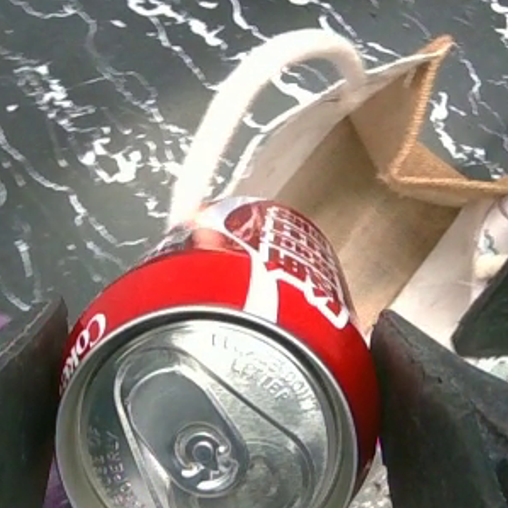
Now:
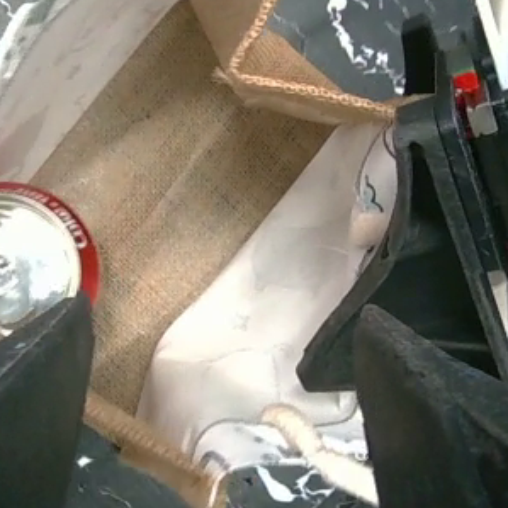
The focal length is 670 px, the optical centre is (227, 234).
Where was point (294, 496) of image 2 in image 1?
out of view
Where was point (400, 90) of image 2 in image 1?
[497, 176]
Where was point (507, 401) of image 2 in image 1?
on the gripper
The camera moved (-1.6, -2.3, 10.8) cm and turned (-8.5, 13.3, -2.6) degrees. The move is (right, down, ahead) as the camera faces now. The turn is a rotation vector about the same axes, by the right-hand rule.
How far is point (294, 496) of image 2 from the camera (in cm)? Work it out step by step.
Same point in image 1: out of view, so can't triangulate
Estimated depth ≈ 34.3 cm
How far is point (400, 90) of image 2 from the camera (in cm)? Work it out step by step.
Same point in image 1: (497, 176)
Lens distortion: small
Corrected for the turn = (497, 176) rotated by (8.5, -13.3, 2.6) degrees = (337, 89)
Shift in x = 337 - 400 = -63 px
Pixels from centre = 337 - 227 = 110 px
Depth = (focal length · move right - pixels from centre · move ahead) / shift = (670 · (-1.6) - 110 · 10.8) / (-63) = (-1072 - 1188) / (-63) = -2260 / (-63) = 35.9 cm
